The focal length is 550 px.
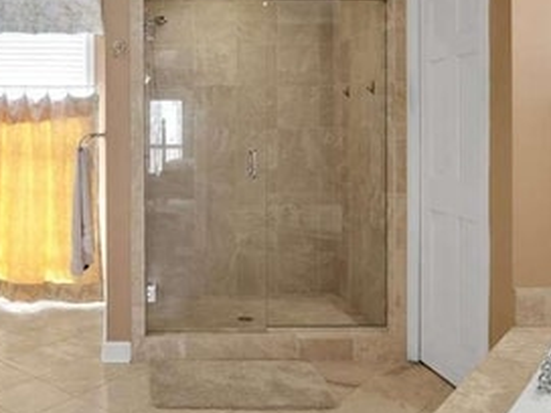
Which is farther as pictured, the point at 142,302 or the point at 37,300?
the point at 37,300

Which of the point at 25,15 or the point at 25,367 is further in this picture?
the point at 25,15

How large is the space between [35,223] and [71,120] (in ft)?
2.67

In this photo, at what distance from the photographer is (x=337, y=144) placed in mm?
3765

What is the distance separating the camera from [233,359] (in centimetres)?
332

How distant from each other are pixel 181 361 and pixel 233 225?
3.07ft

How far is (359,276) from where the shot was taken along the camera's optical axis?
150 inches

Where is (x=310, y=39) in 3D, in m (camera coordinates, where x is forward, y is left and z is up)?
(3.55, -0.20, 1.05)

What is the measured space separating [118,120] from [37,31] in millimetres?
1297

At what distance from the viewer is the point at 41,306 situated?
12.8 feet

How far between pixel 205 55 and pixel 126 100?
26.2 inches

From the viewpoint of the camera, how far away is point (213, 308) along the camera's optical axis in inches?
139

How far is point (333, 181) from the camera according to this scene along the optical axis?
382 centimetres

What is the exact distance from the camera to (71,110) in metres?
3.79

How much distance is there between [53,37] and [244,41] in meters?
1.47

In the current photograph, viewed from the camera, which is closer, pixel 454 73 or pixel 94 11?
pixel 454 73

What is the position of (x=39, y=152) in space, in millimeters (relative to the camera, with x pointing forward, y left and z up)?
(3766, 1721, 382)

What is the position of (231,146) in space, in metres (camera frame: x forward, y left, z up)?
(3.59, 0.30, 0.39)

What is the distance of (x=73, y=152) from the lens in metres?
3.84

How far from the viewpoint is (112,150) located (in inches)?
118

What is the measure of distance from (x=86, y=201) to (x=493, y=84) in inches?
90.2
